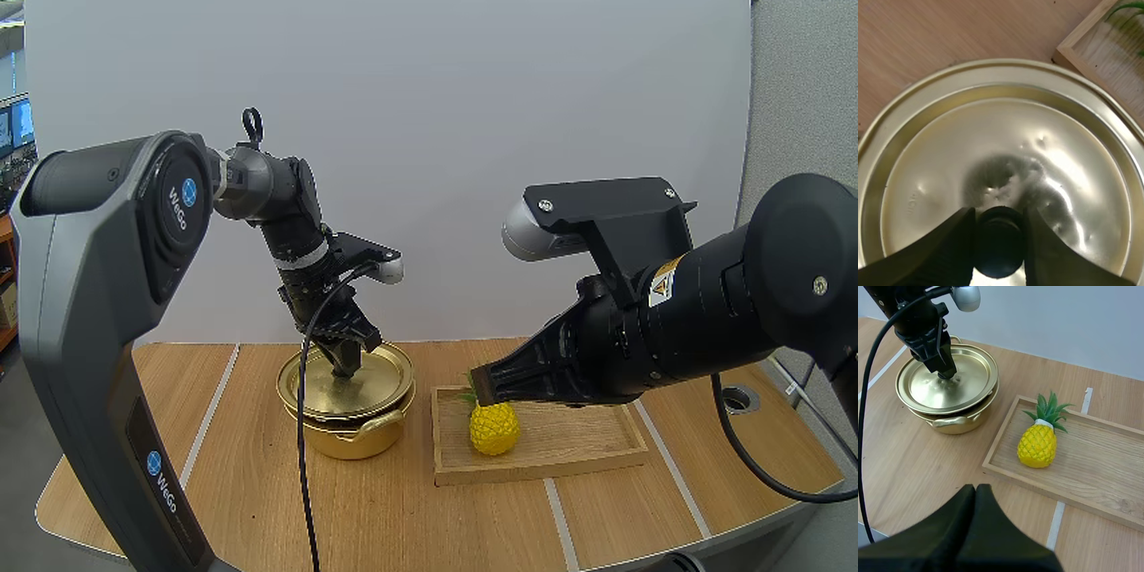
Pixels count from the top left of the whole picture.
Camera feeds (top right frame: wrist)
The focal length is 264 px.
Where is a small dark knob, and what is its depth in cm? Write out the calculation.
Pixel: (999, 243)
Opposite edges: (999, 206), (999, 278)
Span in the image = 278 - 206 = 72 px
Physical span ~ 3.1 cm
Distance from the camera = focal length * physical span / span in the image = 264 * 3.1 / 72 = 11.4 cm
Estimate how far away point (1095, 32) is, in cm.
20.7
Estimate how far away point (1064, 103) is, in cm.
13.7
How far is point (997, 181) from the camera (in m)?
0.141
